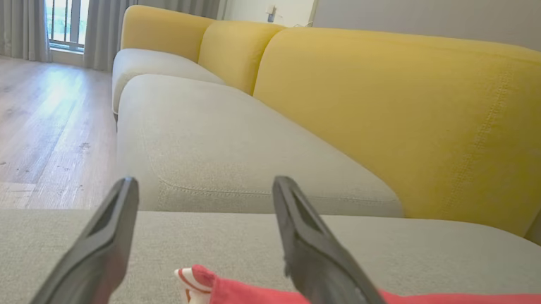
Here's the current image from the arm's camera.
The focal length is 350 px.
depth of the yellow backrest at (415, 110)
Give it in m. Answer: About 0.845 m.
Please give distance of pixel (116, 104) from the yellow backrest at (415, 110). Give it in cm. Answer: About 131.9 cm.
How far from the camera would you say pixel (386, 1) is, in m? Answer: About 1.426 m.
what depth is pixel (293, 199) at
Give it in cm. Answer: About 9.5 cm.
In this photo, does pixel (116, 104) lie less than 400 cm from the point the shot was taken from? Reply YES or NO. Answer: YES.
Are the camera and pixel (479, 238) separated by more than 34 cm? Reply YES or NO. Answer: YES.
